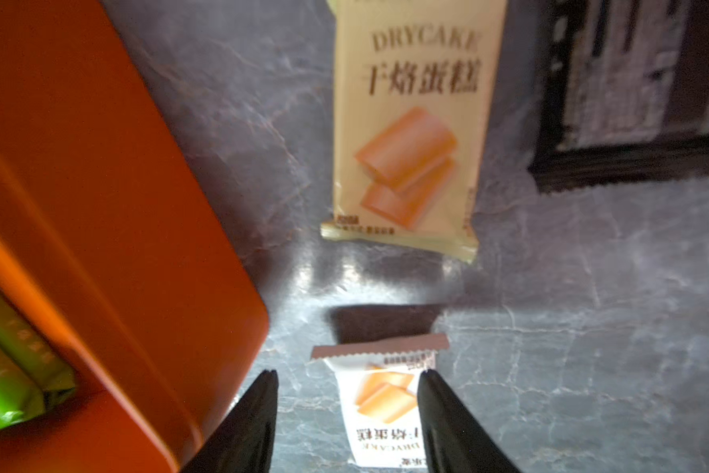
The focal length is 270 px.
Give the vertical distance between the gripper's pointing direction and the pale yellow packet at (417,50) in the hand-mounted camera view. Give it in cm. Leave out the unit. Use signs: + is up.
+9.7
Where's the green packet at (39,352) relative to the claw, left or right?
left
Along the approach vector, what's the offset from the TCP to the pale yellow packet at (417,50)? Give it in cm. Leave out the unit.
2.1
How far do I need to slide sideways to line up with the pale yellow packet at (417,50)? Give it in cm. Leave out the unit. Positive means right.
+1.8
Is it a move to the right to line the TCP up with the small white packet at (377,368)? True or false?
true
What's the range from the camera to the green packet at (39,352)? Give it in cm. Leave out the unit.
14.9
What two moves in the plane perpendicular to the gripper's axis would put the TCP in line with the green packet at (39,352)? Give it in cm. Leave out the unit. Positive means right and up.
[-17.1, -3.3]
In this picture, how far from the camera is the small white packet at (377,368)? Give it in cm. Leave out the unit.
11.0
